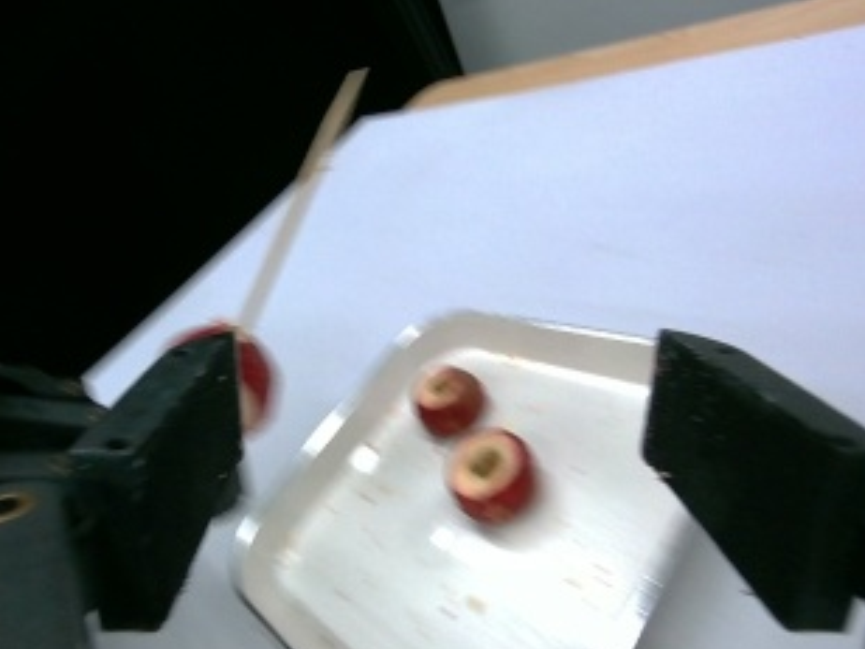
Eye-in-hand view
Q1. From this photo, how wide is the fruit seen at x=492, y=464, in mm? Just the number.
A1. 28

